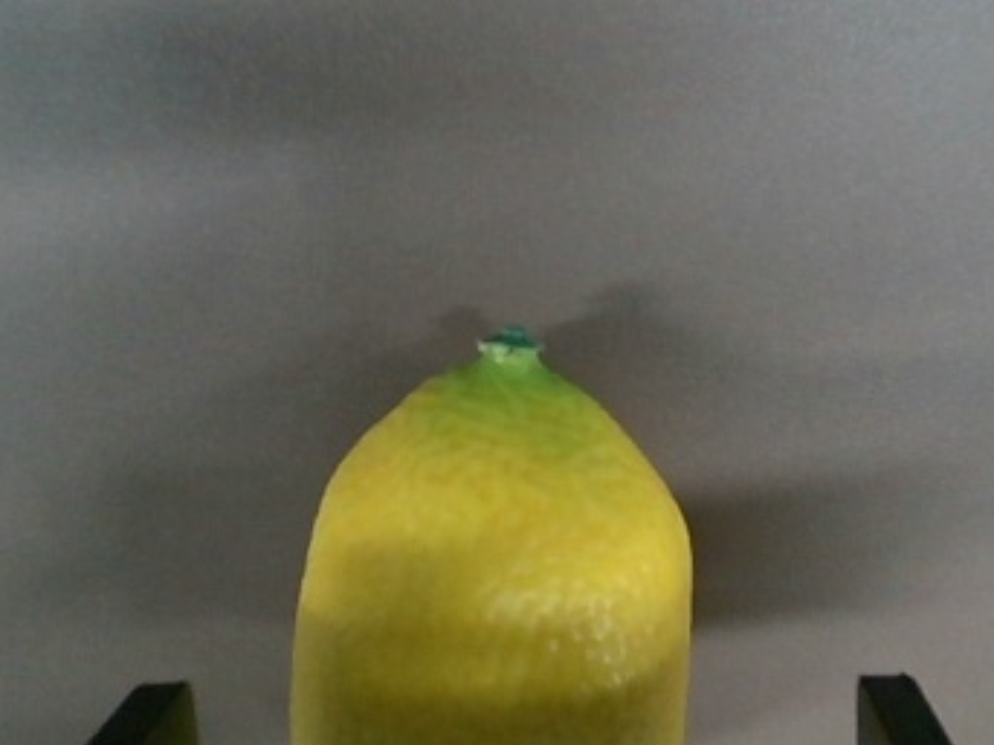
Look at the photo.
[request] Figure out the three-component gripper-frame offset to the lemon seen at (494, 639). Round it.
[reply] left 0 centimetres, then up 2 centimetres, then back 2 centimetres
